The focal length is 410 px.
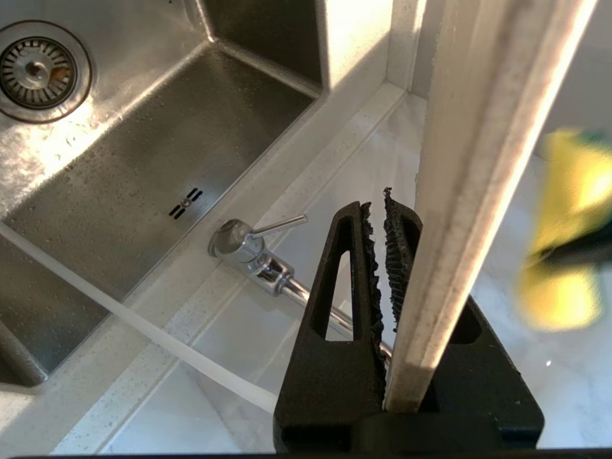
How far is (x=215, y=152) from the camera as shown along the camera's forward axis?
1.895ft

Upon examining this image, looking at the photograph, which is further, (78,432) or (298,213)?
(298,213)

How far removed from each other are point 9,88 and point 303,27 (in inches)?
13.61

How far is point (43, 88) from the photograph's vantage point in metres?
0.506

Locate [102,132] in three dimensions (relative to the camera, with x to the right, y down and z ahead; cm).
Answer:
(-28.2, -13.4, 58.7)

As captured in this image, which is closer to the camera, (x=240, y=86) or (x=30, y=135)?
(x=30, y=135)

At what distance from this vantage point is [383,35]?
645mm

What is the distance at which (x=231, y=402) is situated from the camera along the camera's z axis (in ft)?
1.736

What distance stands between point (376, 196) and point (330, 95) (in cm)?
16.8

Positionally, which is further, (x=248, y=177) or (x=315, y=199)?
(x=315, y=199)

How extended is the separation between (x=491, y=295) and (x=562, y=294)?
16.54 inches

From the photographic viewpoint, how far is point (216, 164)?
0.570 metres

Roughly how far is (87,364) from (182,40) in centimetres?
46.0

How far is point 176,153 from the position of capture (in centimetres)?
57.8

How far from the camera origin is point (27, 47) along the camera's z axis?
1.540ft

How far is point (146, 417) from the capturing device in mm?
528

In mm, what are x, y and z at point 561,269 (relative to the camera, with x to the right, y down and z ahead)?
(113, 18, 171)

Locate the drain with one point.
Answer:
(35, 70)

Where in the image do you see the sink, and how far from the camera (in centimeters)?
(141, 159), 57.5 centimeters
